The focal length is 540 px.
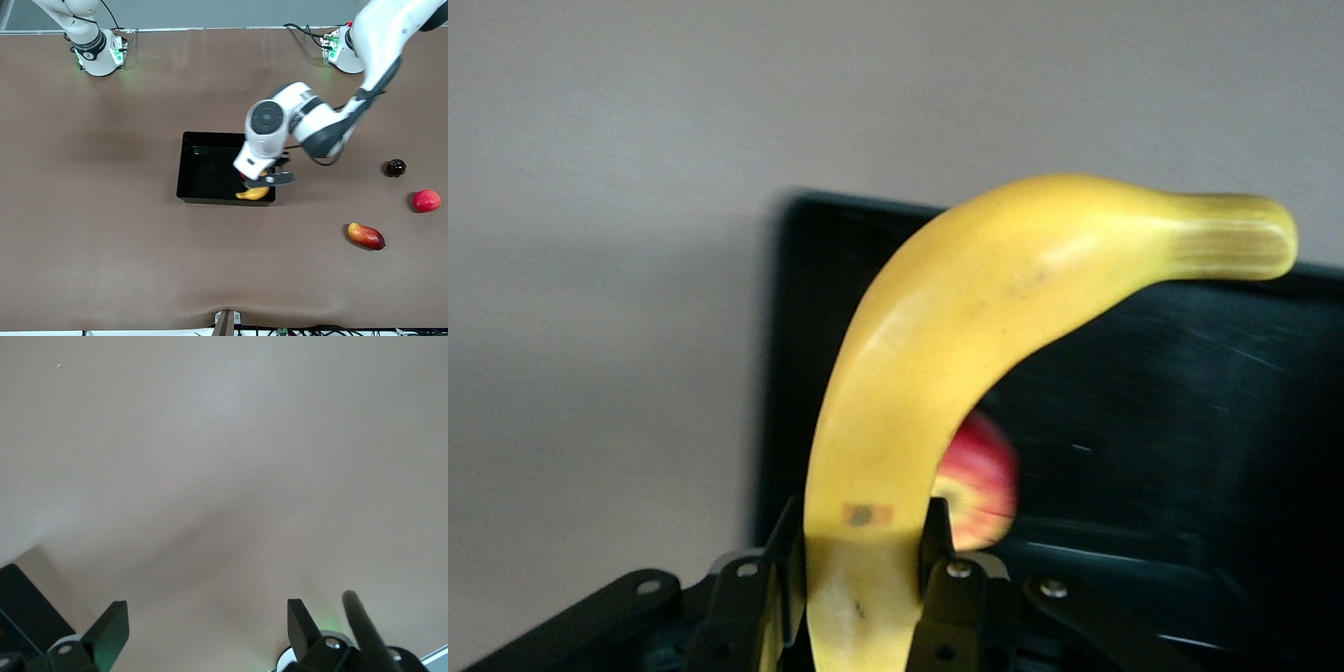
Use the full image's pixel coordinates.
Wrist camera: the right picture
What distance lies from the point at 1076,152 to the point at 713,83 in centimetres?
19.7

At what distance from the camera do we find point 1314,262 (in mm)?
280

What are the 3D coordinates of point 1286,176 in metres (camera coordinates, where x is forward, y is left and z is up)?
(0.273, -0.196, 0.084)

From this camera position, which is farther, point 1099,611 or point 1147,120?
point 1147,120

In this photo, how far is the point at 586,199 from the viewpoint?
311 mm

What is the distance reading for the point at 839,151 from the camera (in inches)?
11.47

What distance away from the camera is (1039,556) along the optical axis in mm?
327

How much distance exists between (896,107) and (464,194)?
26.0 centimetres

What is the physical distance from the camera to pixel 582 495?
13.89 inches

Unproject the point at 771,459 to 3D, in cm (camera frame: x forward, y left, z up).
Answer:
(33.0, 7.8, -7.2)

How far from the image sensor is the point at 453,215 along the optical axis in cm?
32.2

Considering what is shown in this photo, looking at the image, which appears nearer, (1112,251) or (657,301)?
(1112,251)

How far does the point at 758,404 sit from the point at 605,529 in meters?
0.144

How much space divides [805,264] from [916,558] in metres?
0.203

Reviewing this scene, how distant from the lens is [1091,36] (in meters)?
0.268

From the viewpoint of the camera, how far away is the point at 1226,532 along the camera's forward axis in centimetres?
31.3
